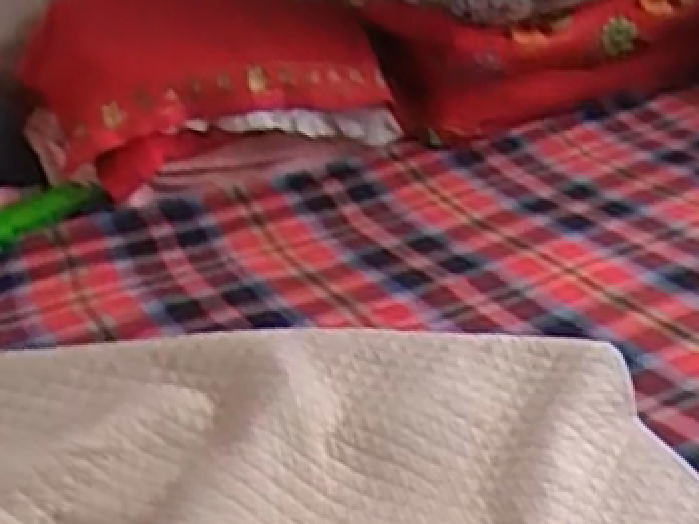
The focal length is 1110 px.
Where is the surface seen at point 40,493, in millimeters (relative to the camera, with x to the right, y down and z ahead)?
(-288, 219, 1082)

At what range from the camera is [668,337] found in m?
1.252

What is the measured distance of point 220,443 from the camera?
1.114 metres

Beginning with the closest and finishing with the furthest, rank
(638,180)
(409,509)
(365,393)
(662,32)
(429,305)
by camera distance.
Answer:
(409,509)
(365,393)
(429,305)
(638,180)
(662,32)

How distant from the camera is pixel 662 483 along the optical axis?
103.4 centimetres

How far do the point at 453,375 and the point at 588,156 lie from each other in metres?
0.698

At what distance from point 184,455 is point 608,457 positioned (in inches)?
16.62

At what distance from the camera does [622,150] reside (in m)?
1.745

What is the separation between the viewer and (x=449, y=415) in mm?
1142

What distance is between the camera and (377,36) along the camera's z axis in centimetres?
204.5

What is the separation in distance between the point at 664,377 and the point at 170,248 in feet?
2.425

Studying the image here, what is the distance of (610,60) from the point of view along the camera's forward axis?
1932mm

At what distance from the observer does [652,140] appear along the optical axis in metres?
1.762

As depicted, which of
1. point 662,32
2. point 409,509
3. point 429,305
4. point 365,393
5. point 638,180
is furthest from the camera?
point 662,32

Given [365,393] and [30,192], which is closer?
[365,393]

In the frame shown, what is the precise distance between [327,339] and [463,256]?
12.59 inches

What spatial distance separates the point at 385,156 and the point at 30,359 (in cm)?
71.7

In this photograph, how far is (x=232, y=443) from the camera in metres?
1.102

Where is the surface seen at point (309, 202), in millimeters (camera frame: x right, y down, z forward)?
(-59, -91, 1742)

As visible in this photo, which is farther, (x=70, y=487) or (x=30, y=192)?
(x=30, y=192)

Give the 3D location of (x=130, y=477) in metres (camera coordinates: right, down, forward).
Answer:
(-0.210, 0.209, 1.102)

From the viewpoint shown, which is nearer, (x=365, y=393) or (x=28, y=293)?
(x=365, y=393)

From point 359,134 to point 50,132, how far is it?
462mm
